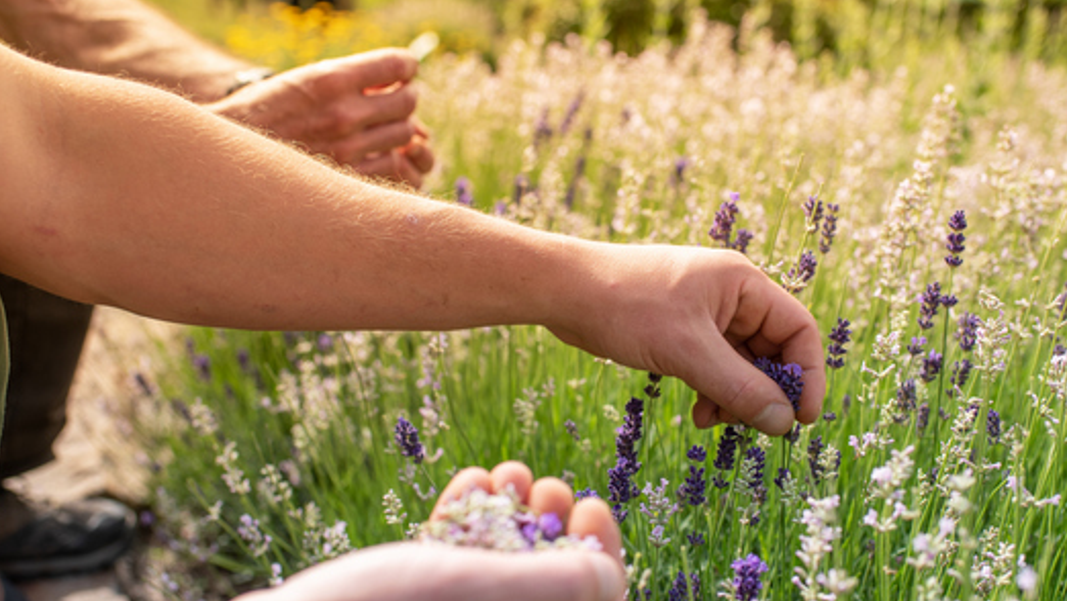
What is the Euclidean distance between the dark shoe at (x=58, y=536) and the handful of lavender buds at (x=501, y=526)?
86.9 centimetres
